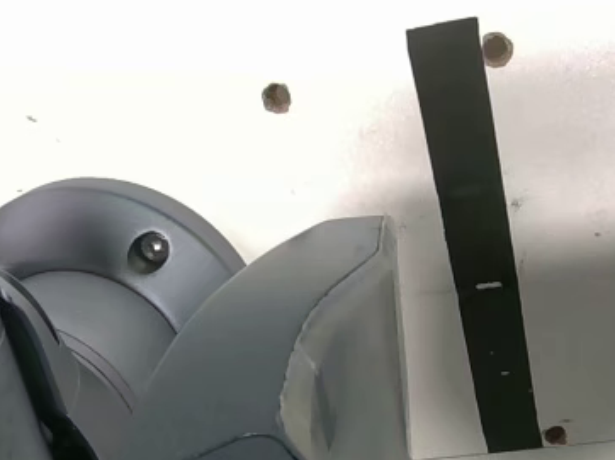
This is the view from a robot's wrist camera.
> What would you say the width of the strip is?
1.9 centimetres
